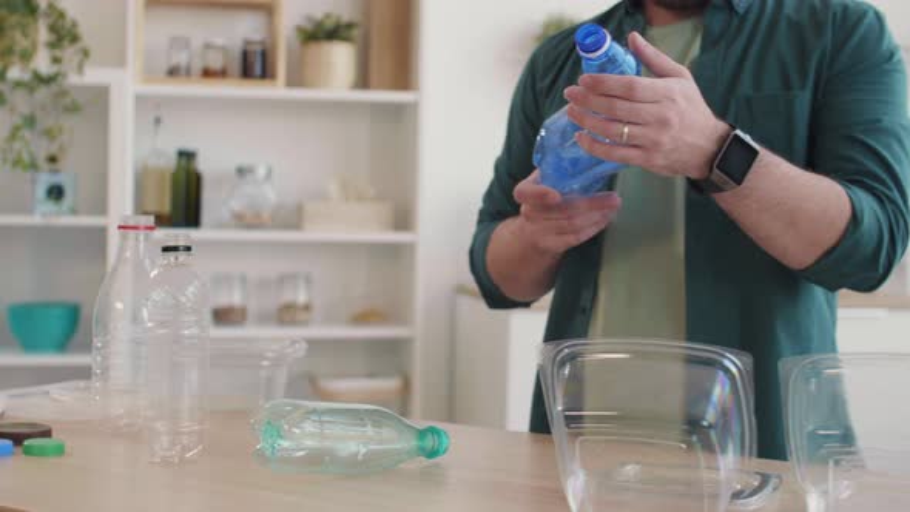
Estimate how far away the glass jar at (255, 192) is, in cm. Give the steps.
Edge pixels: (252, 164), (252, 228)
Actual size ≈ 20.0 cm
Size in pixels = 228 - 164 = 64 px
Focal length ≈ 1050 px
Distance = focal length · actual size / size in pixels = 1050 · 20.0 / 64 = 328.1 cm
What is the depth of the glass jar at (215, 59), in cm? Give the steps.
Edge pixels: (214, 40), (214, 78)
Actual size ≈ 11.7 cm
Size in pixels = 78 - 40 = 38 px
Distance = focal length · actual size / size in pixels = 1050 · 11.7 / 38 = 323.3 cm
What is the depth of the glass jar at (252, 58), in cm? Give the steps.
Edge pixels: (254, 38), (254, 79)
Actual size ≈ 12.5 cm
Size in pixels = 79 - 38 = 41 px
Distance = focal length · actual size / size in pixels = 1050 · 12.5 / 41 = 320.1 cm
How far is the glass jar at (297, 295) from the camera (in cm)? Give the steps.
Edge pixels: (295, 272), (295, 324)
Actual size ≈ 16.8 cm
Size in pixels = 324 - 272 = 52 px
Distance = focal length · actual size / size in pixels = 1050 · 16.8 / 52 = 339.2 cm
